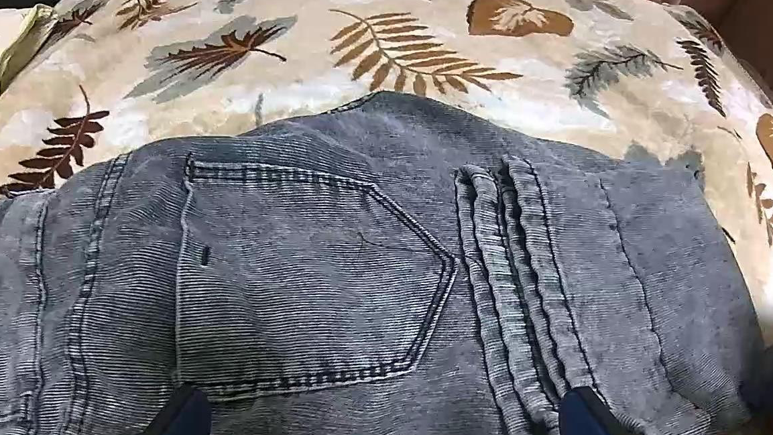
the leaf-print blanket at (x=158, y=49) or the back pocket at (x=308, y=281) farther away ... the leaf-print blanket
